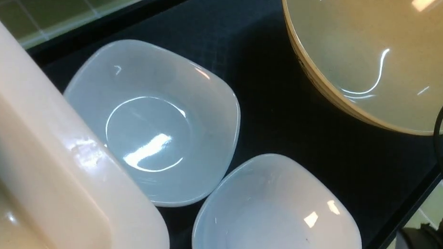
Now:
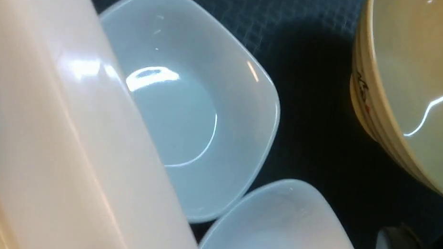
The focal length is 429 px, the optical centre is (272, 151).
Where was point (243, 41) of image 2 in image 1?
[199, 60]
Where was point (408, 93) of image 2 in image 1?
[362, 58]
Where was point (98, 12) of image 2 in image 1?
[76, 73]
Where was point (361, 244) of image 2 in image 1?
[347, 195]
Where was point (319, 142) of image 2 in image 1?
[286, 121]
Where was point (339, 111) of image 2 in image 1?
[300, 91]
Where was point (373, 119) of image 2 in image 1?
[315, 87]
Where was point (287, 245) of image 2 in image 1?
[276, 210]
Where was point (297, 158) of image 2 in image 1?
[270, 139]
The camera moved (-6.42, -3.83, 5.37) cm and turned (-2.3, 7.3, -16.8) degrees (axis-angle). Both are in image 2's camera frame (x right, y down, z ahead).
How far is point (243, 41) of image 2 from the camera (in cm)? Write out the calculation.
Match in image 1: (199, 60)
Lens distortion: small
Corrected for the turn = (199, 60) rotated by (2.3, -7.3, 16.8) degrees = (174, 13)
Shift in x = 174 - 243 = -69 px
Pixels from centre = 174 - 272 = -98 px
Depth = (focal length * move right - pixels from centre * move ahead) / shift = (429 * (-6.42) - (-98) * 5.37) / (-69) = (-2754.18 - (-526.26)) / (-69) = -2227.92 / (-69) = 32.3 cm
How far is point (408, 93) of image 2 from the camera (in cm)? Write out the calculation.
Match in image 1: (362, 58)
Lens distortion: small
Corrected for the turn = (362, 58) rotated by (2.3, -7.3, 16.8) degrees = (332, 64)
Shift in x = 332 - 408 = -76 px
Pixels from centre = 332 - 272 = 60 px
Depth = (focal length * move right - pixels from centre * move ahead) / shift = (429 * (-6.42) - 60 * 5.37) / (-76) = (-2754.18 - 322.2) / (-76) = -3076.38 / (-76) = 40.5 cm
